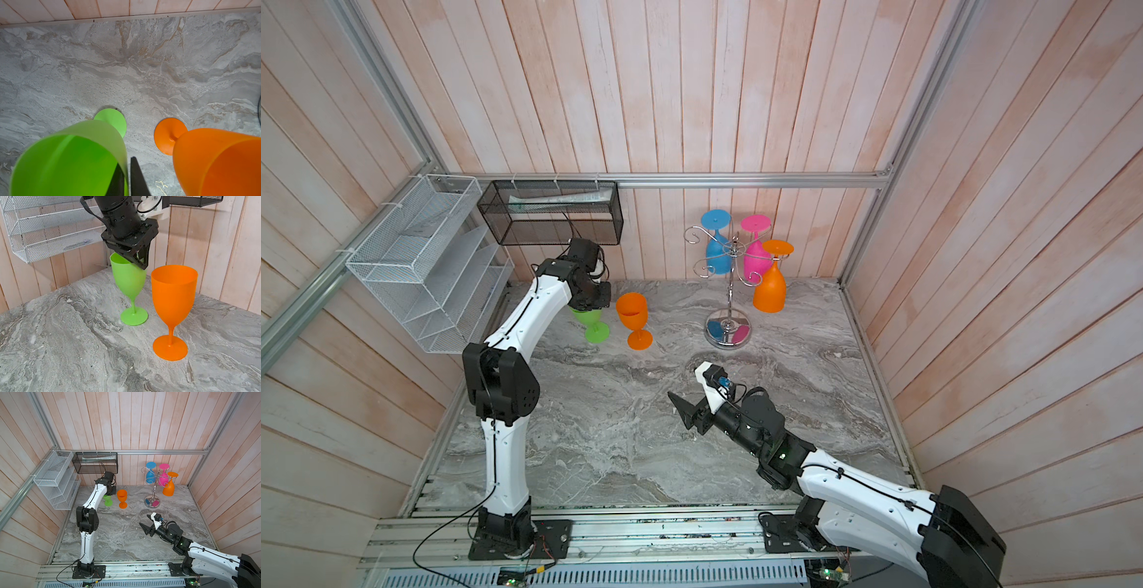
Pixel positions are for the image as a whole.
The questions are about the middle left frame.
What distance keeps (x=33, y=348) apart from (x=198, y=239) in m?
0.544

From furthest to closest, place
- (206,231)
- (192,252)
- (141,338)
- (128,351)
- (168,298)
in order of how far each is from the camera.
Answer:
1. (192,252)
2. (206,231)
3. (141,338)
4. (128,351)
5. (168,298)

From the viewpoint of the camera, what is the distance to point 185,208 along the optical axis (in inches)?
25.05

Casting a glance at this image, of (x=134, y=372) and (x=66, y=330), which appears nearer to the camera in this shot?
(x=134, y=372)

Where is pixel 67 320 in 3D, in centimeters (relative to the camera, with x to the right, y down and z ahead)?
(-17.6, 6.9, 54.8)

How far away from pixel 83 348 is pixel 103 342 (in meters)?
0.047

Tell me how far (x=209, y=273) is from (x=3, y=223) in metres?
0.645

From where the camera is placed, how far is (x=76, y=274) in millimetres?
837

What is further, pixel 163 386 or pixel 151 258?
pixel 151 258

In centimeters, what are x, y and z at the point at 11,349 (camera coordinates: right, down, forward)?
(-28.3, 12.3, 45.6)

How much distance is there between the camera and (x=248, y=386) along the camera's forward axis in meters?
0.374

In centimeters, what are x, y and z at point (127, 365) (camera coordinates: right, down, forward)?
(-1.0, 13.9, 41.4)

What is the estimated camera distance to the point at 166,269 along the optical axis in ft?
1.368

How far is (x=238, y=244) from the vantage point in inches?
22.33

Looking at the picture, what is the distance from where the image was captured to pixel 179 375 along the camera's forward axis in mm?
394

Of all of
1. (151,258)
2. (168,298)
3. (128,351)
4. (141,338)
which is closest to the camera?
(168,298)

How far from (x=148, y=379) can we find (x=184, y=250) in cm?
43.4

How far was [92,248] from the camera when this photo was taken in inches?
33.80

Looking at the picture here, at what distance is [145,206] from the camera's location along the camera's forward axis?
0.391 m

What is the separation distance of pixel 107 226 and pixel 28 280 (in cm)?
47.2

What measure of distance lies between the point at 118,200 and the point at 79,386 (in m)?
0.315

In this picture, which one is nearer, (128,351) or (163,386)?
(163,386)

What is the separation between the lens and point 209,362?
0.420 meters
